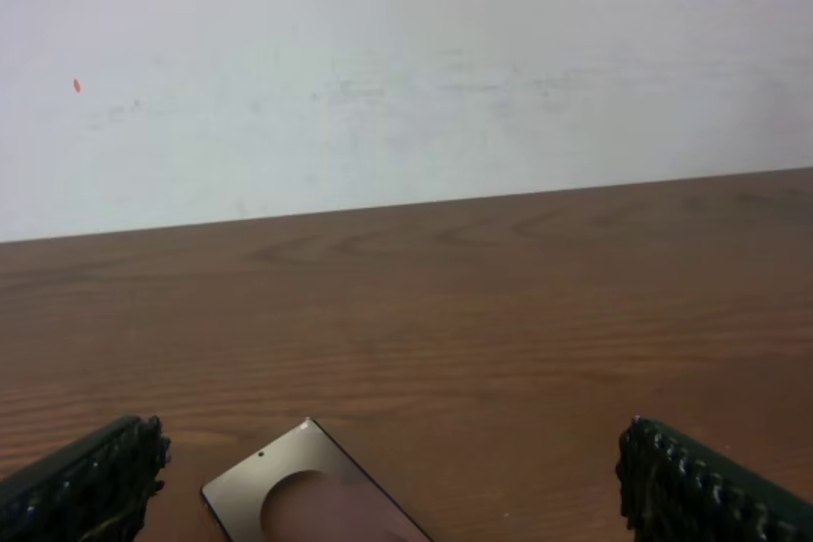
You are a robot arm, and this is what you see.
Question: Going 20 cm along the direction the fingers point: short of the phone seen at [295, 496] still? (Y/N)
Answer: N.

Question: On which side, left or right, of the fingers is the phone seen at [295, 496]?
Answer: Left.

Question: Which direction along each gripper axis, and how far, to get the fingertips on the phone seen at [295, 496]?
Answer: Left 5.2 cm, down 15.6 cm, forward 11.5 cm.

